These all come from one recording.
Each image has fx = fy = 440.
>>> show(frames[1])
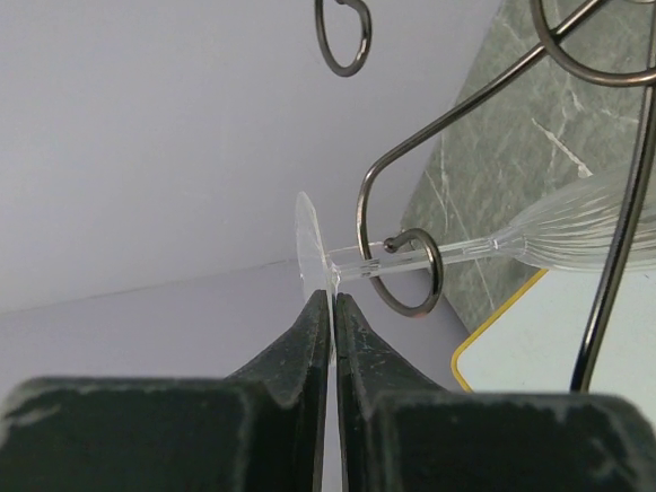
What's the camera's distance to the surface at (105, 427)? 0.036 m
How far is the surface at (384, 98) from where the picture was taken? 0.537 m
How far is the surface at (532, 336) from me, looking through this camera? 0.404 m
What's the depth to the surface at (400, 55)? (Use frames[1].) 0.501 m
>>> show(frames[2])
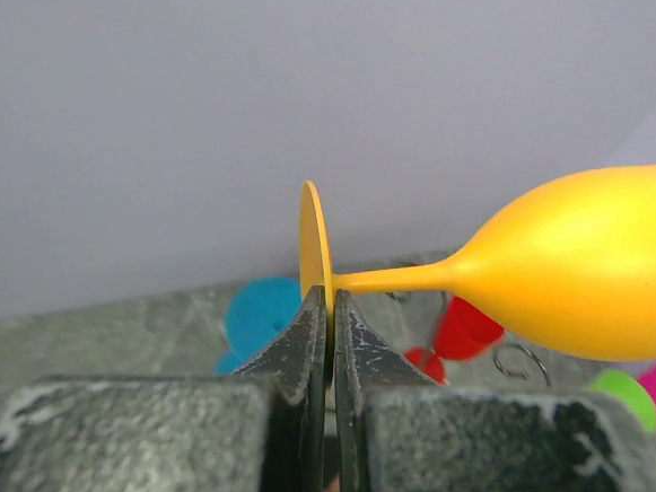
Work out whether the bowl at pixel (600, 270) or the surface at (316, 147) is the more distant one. the surface at (316, 147)
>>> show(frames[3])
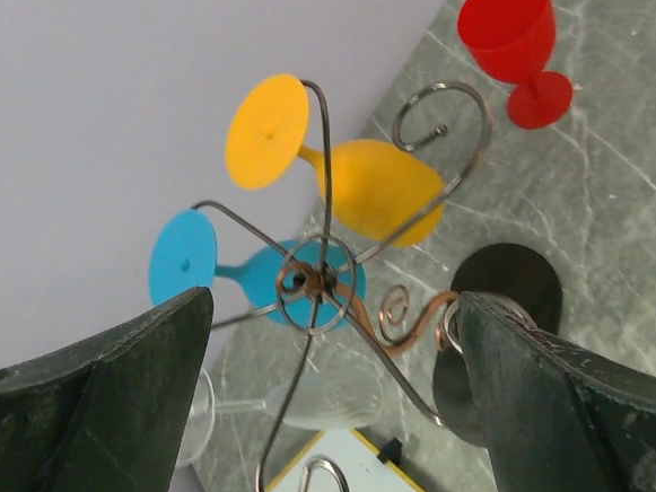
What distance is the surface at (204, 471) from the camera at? 0.711 m
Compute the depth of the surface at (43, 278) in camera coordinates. 0.513 m
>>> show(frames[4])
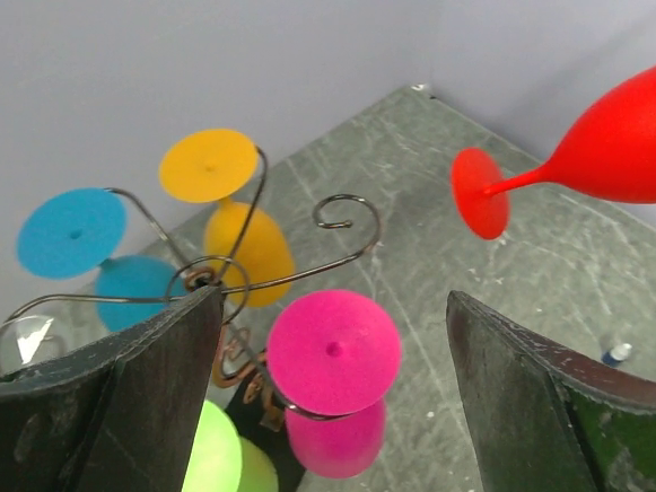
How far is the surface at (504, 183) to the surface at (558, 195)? 0.494 m
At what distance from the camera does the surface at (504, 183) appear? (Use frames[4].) 0.327 m
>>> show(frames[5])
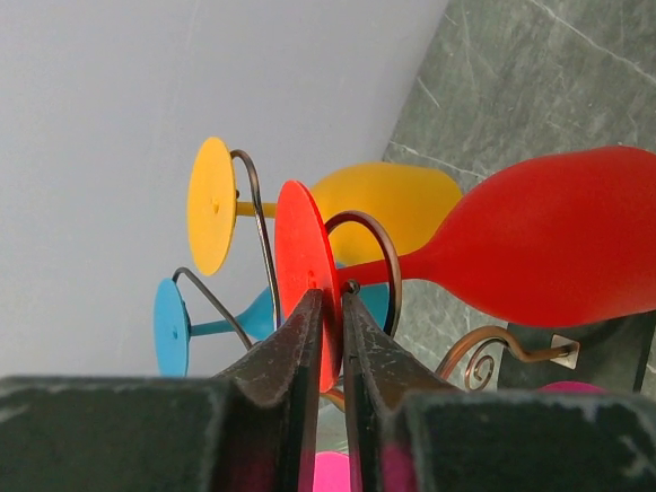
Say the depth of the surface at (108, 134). 0.454 m
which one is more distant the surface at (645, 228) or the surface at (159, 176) the surface at (159, 176)
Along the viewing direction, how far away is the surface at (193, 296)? 0.619 m
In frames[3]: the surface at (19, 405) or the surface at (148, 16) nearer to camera the surface at (19, 405)
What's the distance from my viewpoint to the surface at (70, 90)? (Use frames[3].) 0.434 m
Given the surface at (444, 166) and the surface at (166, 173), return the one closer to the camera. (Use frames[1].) the surface at (166, 173)
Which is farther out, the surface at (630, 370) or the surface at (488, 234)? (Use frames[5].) the surface at (630, 370)
